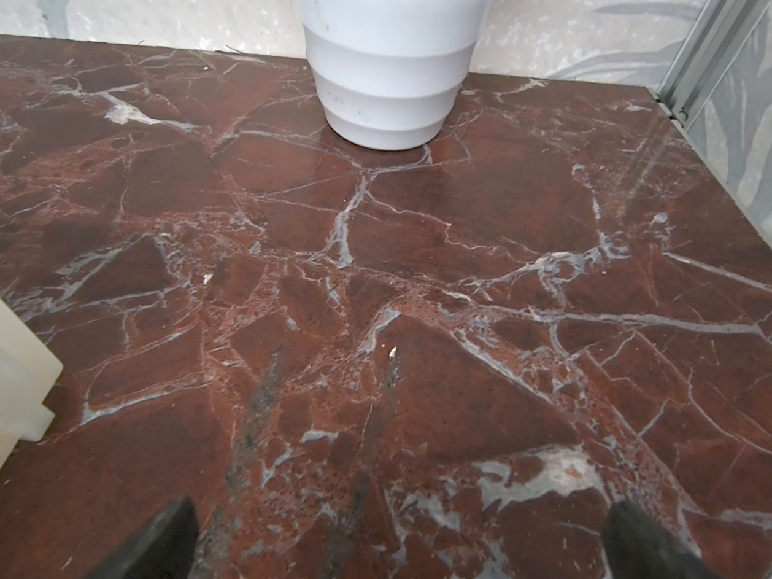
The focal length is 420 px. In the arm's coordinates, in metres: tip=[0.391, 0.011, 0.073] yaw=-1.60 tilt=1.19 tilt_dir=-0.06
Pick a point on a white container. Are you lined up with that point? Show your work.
White container: pixel (394, 5)
Going straight down, the gripper lands at: (375, 573)
Error right in the picture: about 0.002 m
Error up in the picture: about 0.212 m
Picture right, in the arm's axes = (cos(yaw), sin(yaw)) = (cos(-1.60), sin(-1.60)) = (-0.029, -1.000)
Picture up, in the arm's axes = (-sin(yaw), cos(yaw)) = (1.000, -0.029)
Move = error right * picture right + error up * picture up = 0.002 * (-0.029, -1.000) + 0.212 * (1.000, -0.029) = (0.212, -0.008) m
Target = tip + move = (0.391, 0.011) + (0.212, -0.008) = (0.603, 0.003) m
Length of the move = sqrt(0.212^2 + (-0.008)^2) = 0.212 m
Lined up (within 0.02 m)? 0.212 >= 0.02, so no
